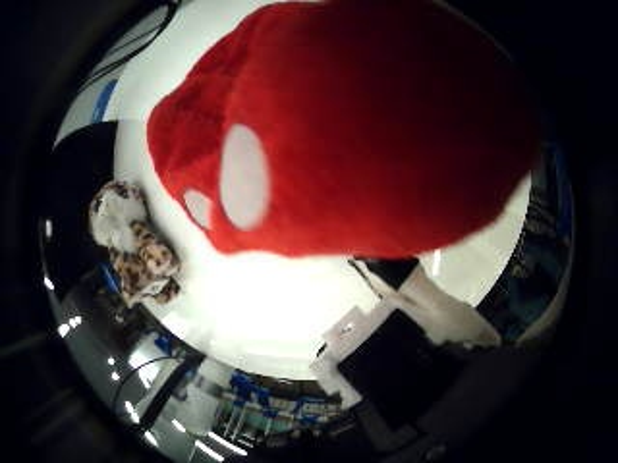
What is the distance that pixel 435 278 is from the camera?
7.6 cm

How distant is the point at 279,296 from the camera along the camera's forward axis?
4.35 inches

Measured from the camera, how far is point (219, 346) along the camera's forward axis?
199 millimetres

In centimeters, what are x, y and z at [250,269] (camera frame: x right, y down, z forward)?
(-4.4, 3.2, 10.5)

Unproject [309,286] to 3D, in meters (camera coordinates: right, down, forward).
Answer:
(0.002, 0.042, 0.101)

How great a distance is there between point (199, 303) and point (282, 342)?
0.117m

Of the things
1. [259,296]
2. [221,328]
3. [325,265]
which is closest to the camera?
[325,265]

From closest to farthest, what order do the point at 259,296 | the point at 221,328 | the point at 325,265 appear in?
the point at 325,265 → the point at 259,296 → the point at 221,328

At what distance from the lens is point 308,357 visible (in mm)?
147

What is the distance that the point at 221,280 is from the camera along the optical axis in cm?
11.8

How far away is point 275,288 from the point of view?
0.353 feet

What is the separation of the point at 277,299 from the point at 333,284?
50 millimetres

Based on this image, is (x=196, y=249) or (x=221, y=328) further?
(x=221, y=328)

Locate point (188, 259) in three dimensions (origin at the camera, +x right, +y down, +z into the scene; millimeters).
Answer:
(-119, 32, 118)

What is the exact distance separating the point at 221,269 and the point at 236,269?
0.059 ft

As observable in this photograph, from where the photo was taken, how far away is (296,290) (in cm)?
10.5

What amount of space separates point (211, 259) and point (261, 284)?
5.0 centimetres

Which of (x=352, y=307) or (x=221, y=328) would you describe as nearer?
(x=352, y=307)

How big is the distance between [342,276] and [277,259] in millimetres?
46

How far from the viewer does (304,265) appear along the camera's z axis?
9.5 centimetres

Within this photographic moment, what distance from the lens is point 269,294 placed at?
11.2cm

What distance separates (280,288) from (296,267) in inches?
1.03
